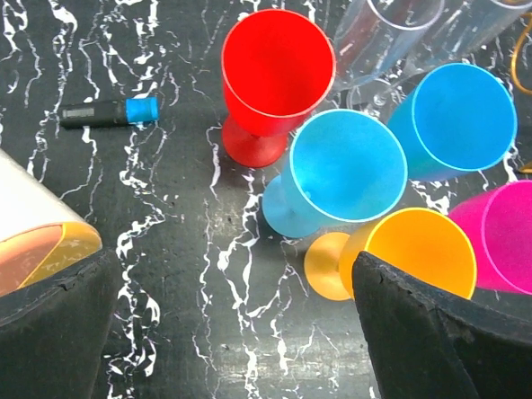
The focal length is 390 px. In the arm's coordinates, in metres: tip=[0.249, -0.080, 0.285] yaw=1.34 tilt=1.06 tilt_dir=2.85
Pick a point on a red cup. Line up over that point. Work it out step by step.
Red cup: at (278, 56)
Going straight down, the gripper lands at: (212, 273)
Error right in the image ≈ 0.047 m
Error up in the image ≈ 0.175 m
Image right, in the arm's axes = (cos(yaw), sin(yaw)) = (cos(1.34), sin(1.34)) = (0.229, 0.973)
Image up, in the arm's axes = (-sin(yaw), cos(yaw)) = (-0.973, 0.229)
Move = error right × image right + error up × image up = 0.047 × (0.229, 0.973) + 0.175 × (-0.973, 0.229) = (-0.160, 0.086) m
New position = tip + move = (0.249, -0.080) + (-0.160, 0.086) = (0.089, 0.006) m
Length of the move = √((-0.160)² + 0.086²) = 0.182 m
Already lined up (within 0.02 m)? 0.182 ≥ 0.02, so no
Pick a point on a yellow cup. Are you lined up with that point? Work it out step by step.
Yellow cup: at (415, 239)
Going straight down, the gripper lands at: (212, 273)
Error right in the image ≈ 0.158 m
Error up in the image ≈ 0.025 m
Image right, in the arm's axes = (cos(yaw), sin(yaw)) = (cos(1.34), sin(1.34)) = (0.229, 0.973)
Image up, in the arm's axes = (-sin(yaw), cos(yaw)) = (-0.973, 0.229)
Move = error right × image right + error up × image up = 0.158 × (0.229, 0.973) + 0.025 × (-0.973, 0.229) = (0.012, 0.159) m
New position = tip + move = (0.249, -0.080) + (0.012, 0.159) = (0.261, 0.079) m
Length of the move = √(0.012² + 0.159²) = 0.159 m
Lined up (within 0.02 m)? 0.159 ≥ 0.02, so no
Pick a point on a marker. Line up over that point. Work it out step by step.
Marker: at (106, 113)
Going straight down, the gripper lands at: (212, 273)
Error right in the image ≈ -0.117 m
Error up in the image ≈ 0.169 m
Image right, in the arm's axes = (cos(yaw), sin(yaw)) = (cos(1.34), sin(1.34)) = (0.229, 0.973)
Image up, in the arm's axes = (-sin(yaw), cos(yaw)) = (-0.973, 0.229)
Move = error right × image right + error up × image up = -0.117 × (0.229, 0.973) + 0.169 × (-0.973, 0.229) = (-0.191, -0.075) m
New position = tip + move = (0.249, -0.080) + (-0.191, -0.075) = (0.058, -0.155) m
Length of the move = √((-0.191)² + (-0.075)²) = 0.205 m
Already lined up (within 0.02 m)? 0.205 ≥ 0.02, so no
